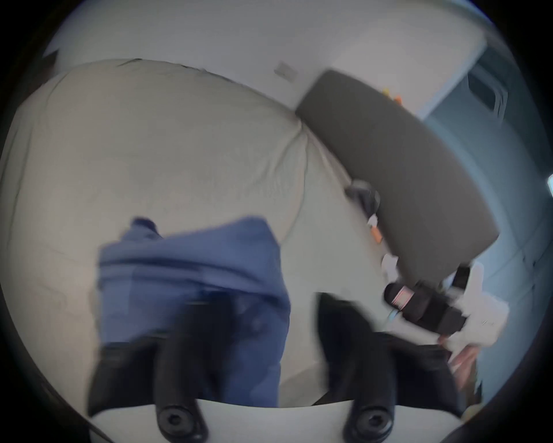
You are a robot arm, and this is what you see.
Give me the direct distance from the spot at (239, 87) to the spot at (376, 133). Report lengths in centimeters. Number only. 77.6
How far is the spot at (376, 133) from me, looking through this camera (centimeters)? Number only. 64.0
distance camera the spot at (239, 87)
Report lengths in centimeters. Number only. 70.8
